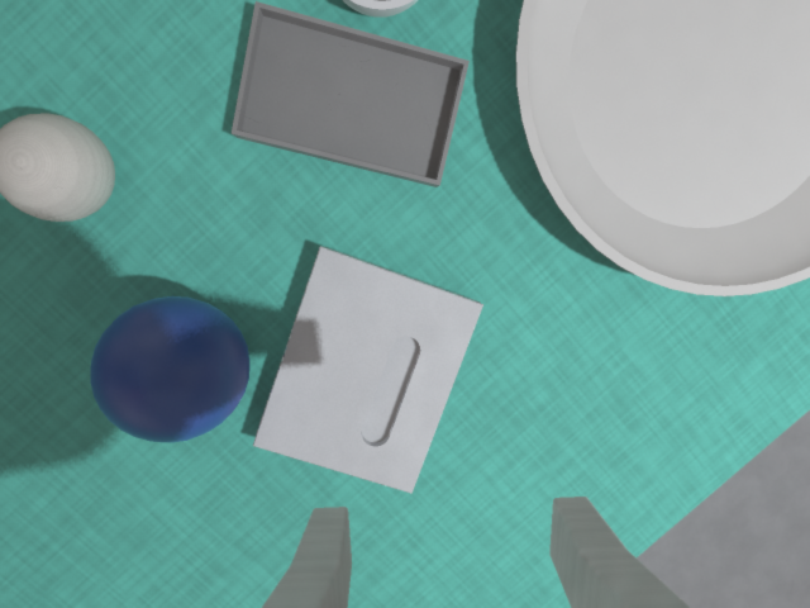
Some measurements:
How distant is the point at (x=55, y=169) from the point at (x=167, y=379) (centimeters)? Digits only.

8.4

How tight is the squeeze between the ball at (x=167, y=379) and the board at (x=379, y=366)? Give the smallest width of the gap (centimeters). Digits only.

1.2

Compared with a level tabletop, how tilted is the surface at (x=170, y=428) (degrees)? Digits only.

38

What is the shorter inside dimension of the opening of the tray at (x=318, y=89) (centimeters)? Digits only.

4.8

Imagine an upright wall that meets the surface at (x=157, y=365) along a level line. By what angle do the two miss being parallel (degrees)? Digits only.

69

